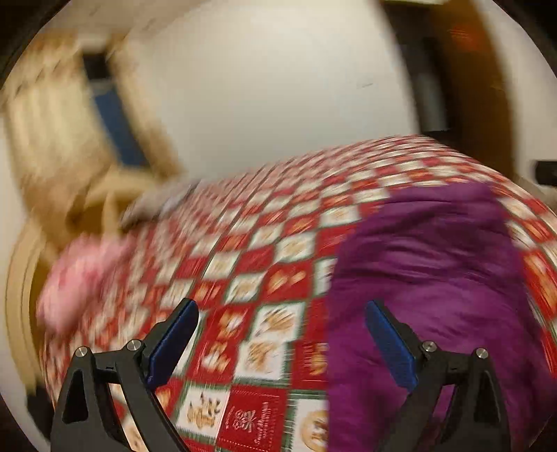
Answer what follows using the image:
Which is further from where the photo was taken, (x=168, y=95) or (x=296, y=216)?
(x=168, y=95)

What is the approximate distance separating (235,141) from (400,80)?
186.0cm

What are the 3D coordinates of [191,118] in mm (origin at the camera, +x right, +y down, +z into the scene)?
(-954, -1302, 1890)

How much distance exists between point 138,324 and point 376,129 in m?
2.327

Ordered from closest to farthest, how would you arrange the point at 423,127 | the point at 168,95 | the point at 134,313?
1. the point at 134,313
2. the point at 168,95
3. the point at 423,127

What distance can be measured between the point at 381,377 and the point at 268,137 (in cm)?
216.0

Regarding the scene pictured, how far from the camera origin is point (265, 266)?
1.468 feet

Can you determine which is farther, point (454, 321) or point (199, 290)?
point (199, 290)

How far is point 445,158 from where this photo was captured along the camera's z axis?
1.946 feet

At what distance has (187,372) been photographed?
0.889 feet

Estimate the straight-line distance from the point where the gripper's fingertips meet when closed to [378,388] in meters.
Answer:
0.166

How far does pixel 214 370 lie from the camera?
270 millimetres

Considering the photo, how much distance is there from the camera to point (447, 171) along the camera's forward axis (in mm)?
511

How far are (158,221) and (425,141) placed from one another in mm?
1576

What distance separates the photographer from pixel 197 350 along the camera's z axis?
1.015 ft

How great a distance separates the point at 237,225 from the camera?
67.3cm

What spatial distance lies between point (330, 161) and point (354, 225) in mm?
623

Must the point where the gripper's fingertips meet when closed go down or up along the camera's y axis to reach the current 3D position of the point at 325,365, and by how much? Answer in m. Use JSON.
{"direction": "down", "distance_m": 0.121}

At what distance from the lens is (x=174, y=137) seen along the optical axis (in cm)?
200.8

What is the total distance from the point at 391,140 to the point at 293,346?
1149 millimetres

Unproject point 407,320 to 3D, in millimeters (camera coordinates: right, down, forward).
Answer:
(157, 100, 218)

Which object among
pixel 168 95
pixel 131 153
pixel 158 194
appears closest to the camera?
pixel 158 194

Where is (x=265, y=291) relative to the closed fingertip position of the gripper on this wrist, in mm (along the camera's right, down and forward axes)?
(-26, 61, 255)

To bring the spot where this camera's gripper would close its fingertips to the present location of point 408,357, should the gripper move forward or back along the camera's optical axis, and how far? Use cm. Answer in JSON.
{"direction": "back", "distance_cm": 6.9}

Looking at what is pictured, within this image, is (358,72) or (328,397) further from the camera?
(358,72)

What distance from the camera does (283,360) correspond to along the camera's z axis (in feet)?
0.839

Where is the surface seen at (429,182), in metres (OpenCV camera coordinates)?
(0.438, -0.168, 0.500)
